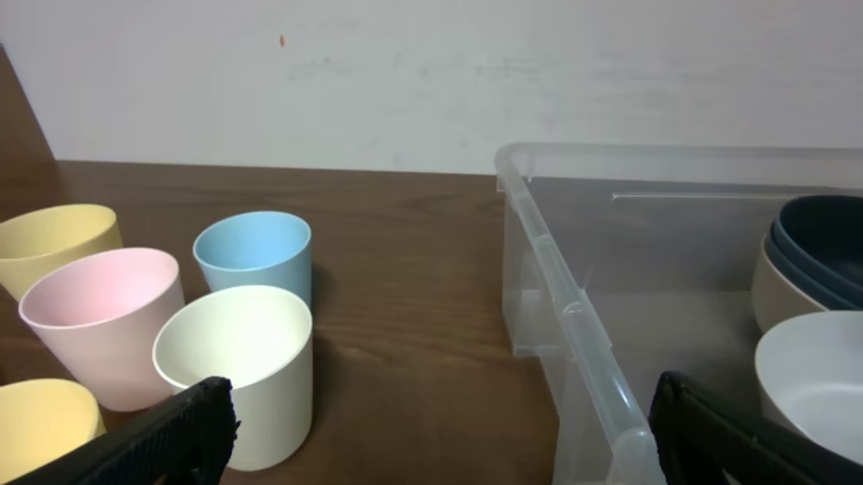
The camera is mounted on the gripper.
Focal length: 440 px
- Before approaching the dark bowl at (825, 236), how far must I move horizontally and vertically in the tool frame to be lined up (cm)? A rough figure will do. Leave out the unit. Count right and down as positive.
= (+31, +8)
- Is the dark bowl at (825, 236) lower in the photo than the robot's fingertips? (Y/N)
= N.
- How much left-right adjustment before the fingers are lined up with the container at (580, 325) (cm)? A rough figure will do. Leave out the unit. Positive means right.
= +6
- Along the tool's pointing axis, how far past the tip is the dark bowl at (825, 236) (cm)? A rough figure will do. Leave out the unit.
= 25
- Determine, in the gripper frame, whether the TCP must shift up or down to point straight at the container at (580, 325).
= down
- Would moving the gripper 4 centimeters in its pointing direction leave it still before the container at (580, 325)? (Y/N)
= Y.
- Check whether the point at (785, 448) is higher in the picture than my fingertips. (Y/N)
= N.
